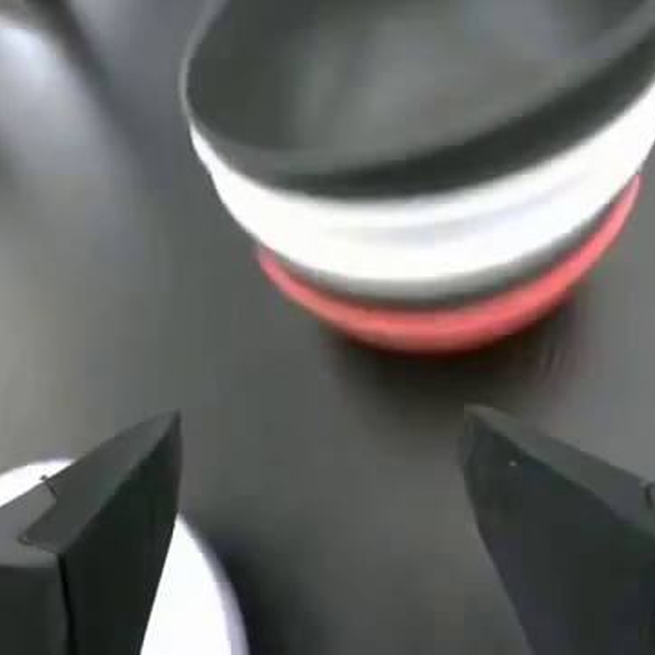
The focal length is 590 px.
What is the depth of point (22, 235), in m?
0.39
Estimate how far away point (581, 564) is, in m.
0.07
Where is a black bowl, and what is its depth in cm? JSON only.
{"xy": [359, 97], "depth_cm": 24.2}
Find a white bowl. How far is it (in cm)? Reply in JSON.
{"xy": [419, 246], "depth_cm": 16.4}
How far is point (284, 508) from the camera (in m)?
0.26
